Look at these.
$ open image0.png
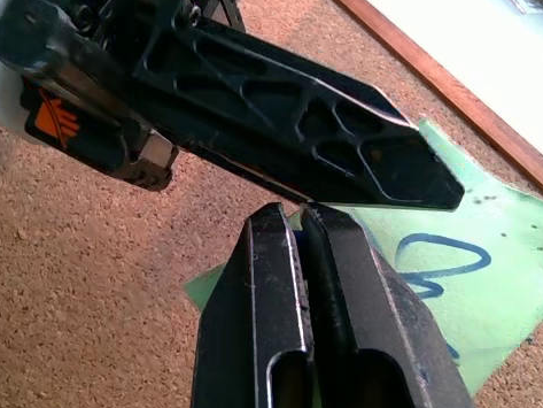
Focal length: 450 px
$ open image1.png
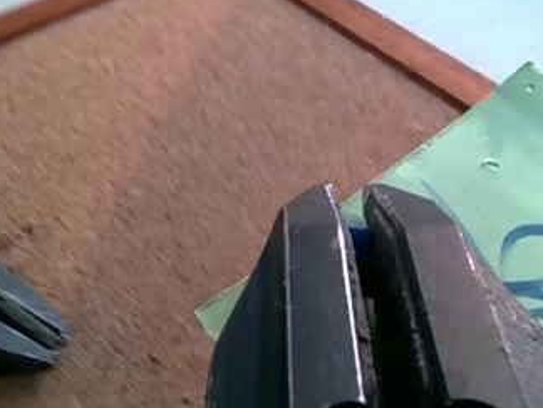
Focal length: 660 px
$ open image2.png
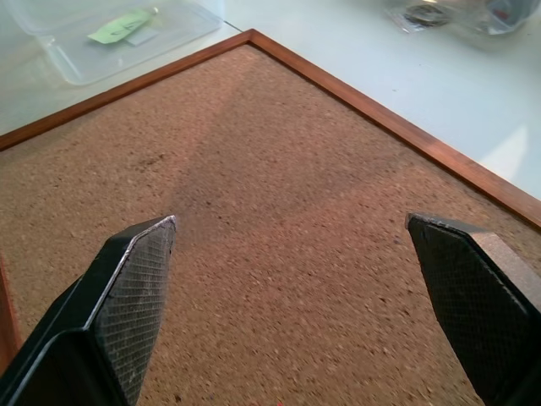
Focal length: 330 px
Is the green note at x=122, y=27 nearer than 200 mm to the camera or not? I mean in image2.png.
nope

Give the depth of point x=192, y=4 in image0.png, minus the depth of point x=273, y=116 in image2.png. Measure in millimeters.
-163 mm

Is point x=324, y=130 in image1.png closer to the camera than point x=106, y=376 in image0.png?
nope

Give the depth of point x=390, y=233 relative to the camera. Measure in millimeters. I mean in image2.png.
194 mm

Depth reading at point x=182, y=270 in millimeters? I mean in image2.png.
192 mm

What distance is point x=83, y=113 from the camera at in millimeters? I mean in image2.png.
292 mm

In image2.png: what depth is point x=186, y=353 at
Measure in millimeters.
163 mm

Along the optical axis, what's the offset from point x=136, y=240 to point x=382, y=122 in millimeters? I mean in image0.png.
-78 mm

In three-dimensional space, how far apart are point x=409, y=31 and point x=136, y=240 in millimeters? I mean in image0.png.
220 mm

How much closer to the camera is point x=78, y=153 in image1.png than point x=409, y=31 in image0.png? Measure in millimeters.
65 mm

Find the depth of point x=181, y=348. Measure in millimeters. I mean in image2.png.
165 mm

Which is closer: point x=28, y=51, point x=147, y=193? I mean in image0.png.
point x=28, y=51

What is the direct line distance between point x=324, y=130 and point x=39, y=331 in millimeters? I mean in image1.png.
115 mm

